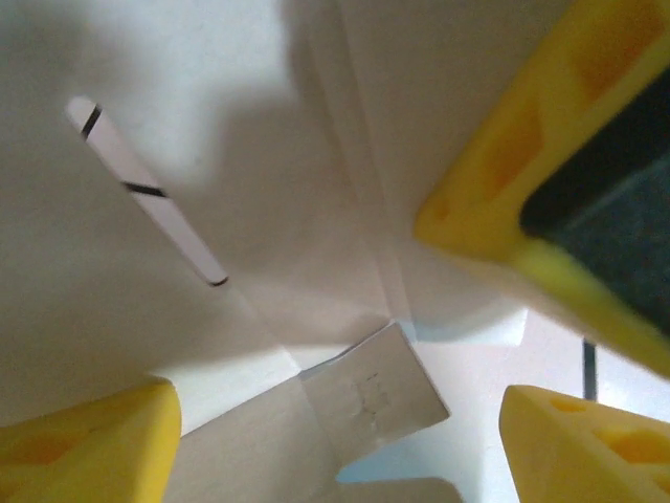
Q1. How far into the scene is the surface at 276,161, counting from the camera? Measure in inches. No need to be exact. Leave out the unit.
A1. 3

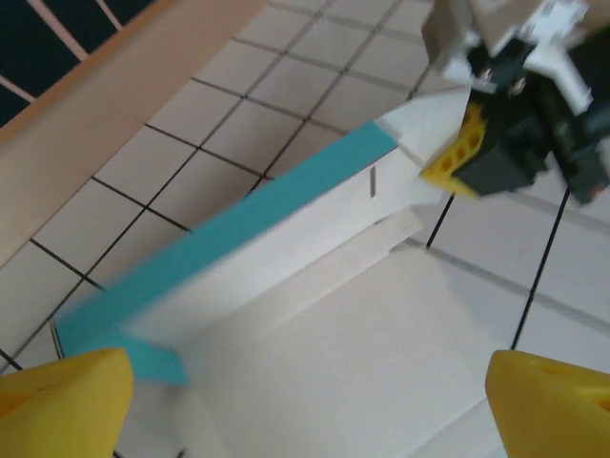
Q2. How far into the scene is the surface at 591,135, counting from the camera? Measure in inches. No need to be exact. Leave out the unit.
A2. 7

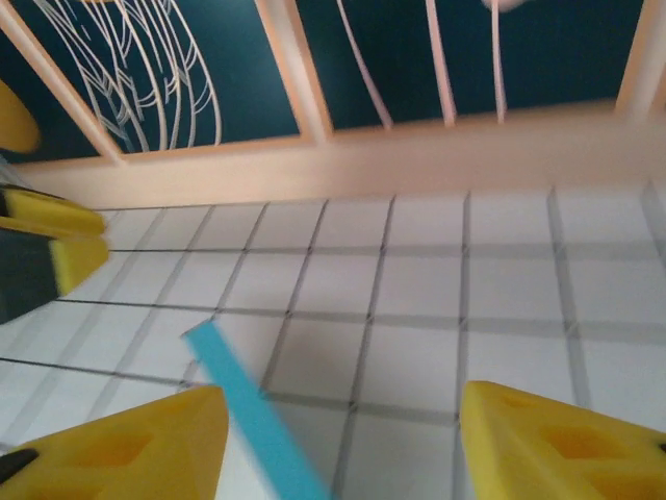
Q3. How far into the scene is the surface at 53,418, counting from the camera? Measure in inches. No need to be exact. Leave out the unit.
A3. 19

